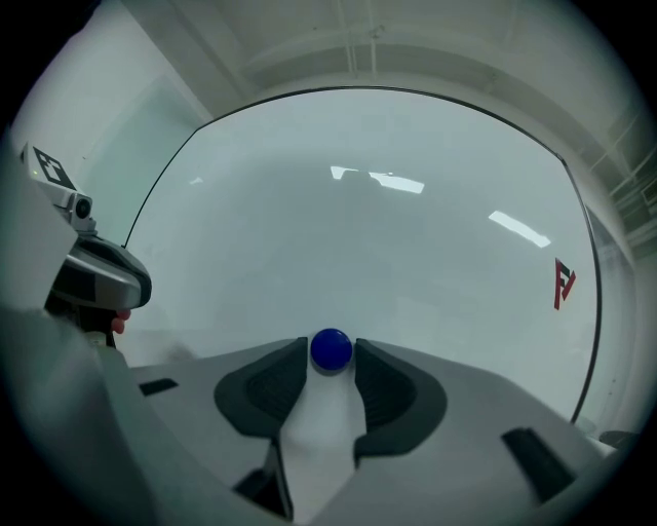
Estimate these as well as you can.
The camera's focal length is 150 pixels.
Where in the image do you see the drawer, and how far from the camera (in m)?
Can't see any drawer
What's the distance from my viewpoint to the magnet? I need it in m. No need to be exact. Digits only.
0.10
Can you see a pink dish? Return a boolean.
False
